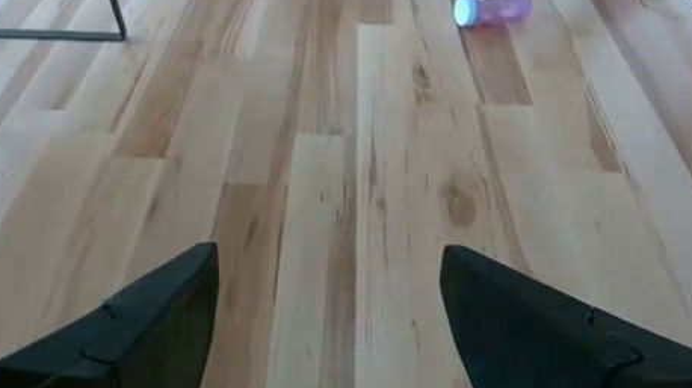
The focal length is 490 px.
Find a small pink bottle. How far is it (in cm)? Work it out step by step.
Position in the image: (497, 8)
Edge pixels: (453, 11), (532, 7)
Span in pixels = √((532 - 453)² + (11 - 7)²) = 79 px
Physical span ≈ 7.2 cm
Distance = focal length · physical span / span in pixels = 490 · 7.2 / 79 = 44.7 cm
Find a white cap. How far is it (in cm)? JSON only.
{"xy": [464, 8], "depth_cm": 42.1}
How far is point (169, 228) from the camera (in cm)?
30.0
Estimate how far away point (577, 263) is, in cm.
27.9
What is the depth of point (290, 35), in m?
0.43
